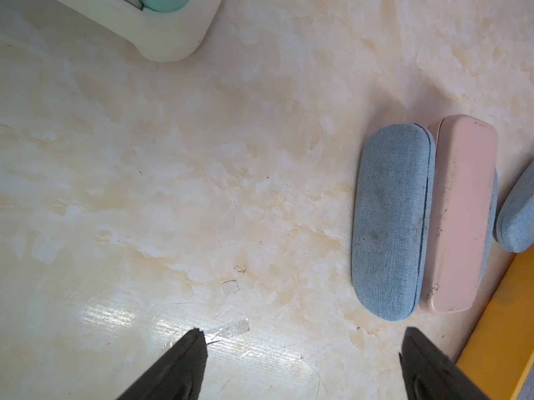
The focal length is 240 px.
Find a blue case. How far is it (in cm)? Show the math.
Position in the image: (396, 163)
Endpoints: (354, 217), (428, 225)
Span in the image = √((428 - 354)² + (225 - 217)²) = 74 px
True span ≈ 6.0 cm
Distance from the camera = focal length · true span / span in the image = 240 · 6.0 / 74 = 19.5 cm
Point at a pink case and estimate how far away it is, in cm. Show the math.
Position in the image: (467, 140)
Endpoints: (454, 311), (464, 115)
Span in the image = √((464 - 454)² + (311 - 115)²) = 196 px
True span ≈ 15.7 cm
Distance from the camera = focal length · true span / span in the image = 240 · 15.7 / 196 = 19.2 cm
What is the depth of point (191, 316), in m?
0.184
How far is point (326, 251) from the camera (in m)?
0.226
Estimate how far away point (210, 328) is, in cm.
19.0
